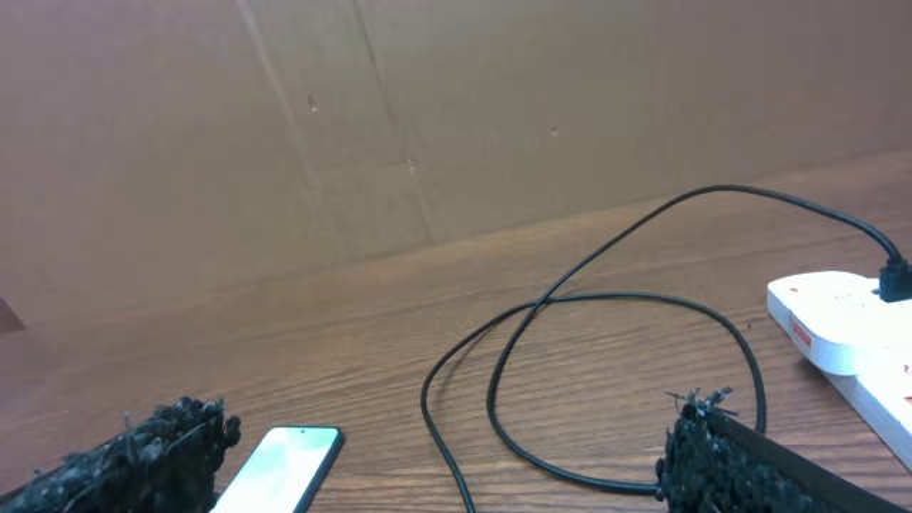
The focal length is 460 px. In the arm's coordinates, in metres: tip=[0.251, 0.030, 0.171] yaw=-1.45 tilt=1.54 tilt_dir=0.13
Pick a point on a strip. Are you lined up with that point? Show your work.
Strip: at (841, 321)
Where the gripper would land, going straight down: below the image
Error right in the image ≈ 0.188 m
Error up in the image ≈ 0.146 m
Image right, in the arm's axes = (cos(yaw), sin(yaw)) = (cos(-1.45), sin(-1.45)) = (0.121, -0.993)
Image up, in the arm's axes = (-sin(yaw), cos(yaw)) = (0.993, 0.121)
Move = error right × image right + error up × image up = 0.188 × (0.121, -0.993) + 0.146 × (0.993, 0.121) = (0.168, -0.169) m
Goal = tip + move = (0.251, 0.030) + (0.168, -0.169) = (0.419, -0.139) m
Length of the move = √(0.168² + (-0.169)²) = 0.238 m
Lined up (within 0.02 m)? 0.238 ≥ 0.02, so no
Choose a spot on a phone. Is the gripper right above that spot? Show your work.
Phone: at (285, 463)
Where the gripper would land, going straight down: below the image
Error right in the image ≈ -0.185 m
Error up in the image ≈ 0.170 m
Image right, in the arm's axes = (cos(yaw), sin(yaw)) = (cos(-1.45), sin(-1.45)) = (0.121, -0.993)
Image up, in the arm's axes = (-sin(yaw), cos(yaw)) = (0.993, 0.121)
Move = error right × image right + error up × image up = -0.185 × (0.121, -0.993) + 0.170 × (0.993, 0.121) = (0.146, 0.204) m
Goal = tip + move = (0.251, 0.030) + (0.146, 0.204) = (0.397, 0.234) m
Length of the move = √(0.146² + 0.204²) = 0.251 m
Lined up (within 0.02 m)? 0.251 ≥ 0.02, so no
